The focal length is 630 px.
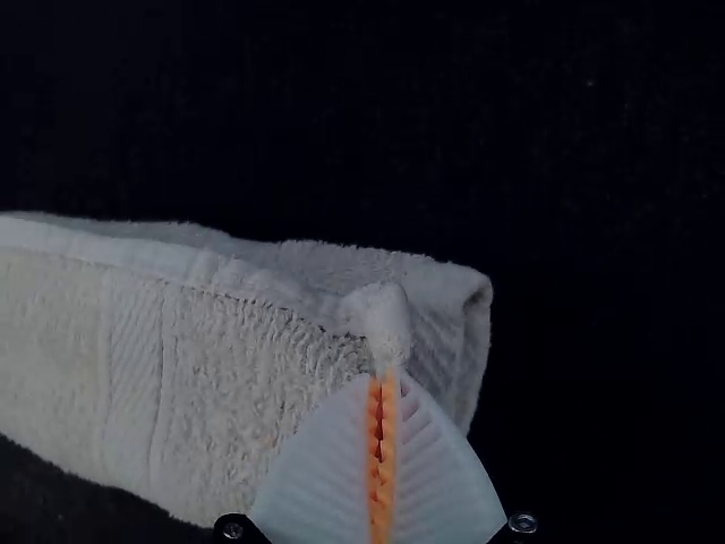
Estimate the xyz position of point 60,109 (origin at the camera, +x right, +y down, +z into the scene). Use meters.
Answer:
(-0.158, -0.089, 0.270)

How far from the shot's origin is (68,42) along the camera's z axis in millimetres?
279

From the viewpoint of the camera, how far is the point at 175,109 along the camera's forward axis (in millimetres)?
230

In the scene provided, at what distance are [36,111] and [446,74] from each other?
0.756 ft

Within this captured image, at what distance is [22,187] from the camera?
0.277 m

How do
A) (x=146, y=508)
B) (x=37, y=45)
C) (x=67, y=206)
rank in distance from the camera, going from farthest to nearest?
(x=37, y=45) → (x=67, y=206) → (x=146, y=508)

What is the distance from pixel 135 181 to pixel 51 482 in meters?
0.144

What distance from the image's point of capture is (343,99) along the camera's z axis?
7.73 inches

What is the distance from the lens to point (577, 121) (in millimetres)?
163

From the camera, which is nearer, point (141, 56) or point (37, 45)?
point (141, 56)

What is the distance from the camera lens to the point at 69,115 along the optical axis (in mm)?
265

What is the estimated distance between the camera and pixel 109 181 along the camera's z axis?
0.794 ft

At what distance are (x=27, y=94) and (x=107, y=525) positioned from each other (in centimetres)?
23.7

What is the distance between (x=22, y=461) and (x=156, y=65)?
0.200 m

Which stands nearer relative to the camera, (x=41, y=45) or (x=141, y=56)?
(x=141, y=56)

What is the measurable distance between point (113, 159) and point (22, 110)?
4.41 inches

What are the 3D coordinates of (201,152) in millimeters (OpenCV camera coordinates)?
(-63, -48, 220)

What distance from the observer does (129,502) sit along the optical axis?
0.218 meters

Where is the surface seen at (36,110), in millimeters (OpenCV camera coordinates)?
(-182, -95, 283)

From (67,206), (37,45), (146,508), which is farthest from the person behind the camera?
(37,45)

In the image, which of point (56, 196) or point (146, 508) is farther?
point (56, 196)

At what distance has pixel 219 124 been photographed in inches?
8.59

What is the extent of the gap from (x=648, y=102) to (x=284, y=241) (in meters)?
0.121
